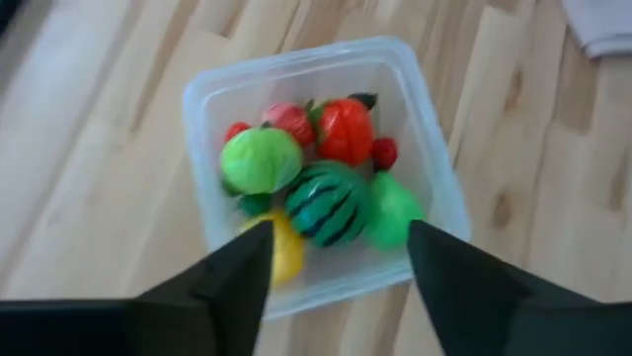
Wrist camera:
Q1. Need depth of the red tomato from the camera. In m, please.
A1. 0.236

Q2. Need depth of the striped watermelon from the camera. In m, please.
A2. 0.215

Q3. Need depth of the pale green cabbage from the camera. In m, please.
A3. 0.205

Q4. Quick one: is the striped watermelon under 0.04 meters wide? Answer yes or no.
A4. no

